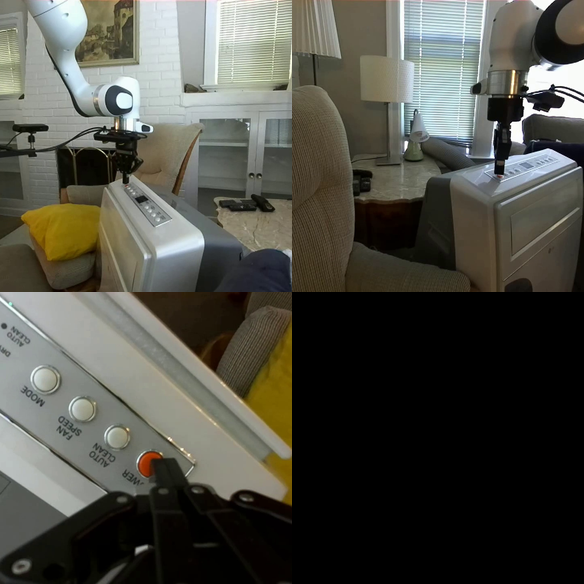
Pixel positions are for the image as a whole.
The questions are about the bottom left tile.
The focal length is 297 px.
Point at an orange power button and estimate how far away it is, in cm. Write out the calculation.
Location: (146, 464)
Endpoints: (140, 474), (154, 450)
Apparent span = sqrt((154 - 140)**2 + (474 - 450)**2) = 28 px
Physical span ~ 1.6 cm
Depth = focal length * physical span / apparent span = 297 * 1.6 / 28 = 17.0 cm
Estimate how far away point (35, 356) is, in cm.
15.8
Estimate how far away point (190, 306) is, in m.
0.917
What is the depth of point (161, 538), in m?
0.090
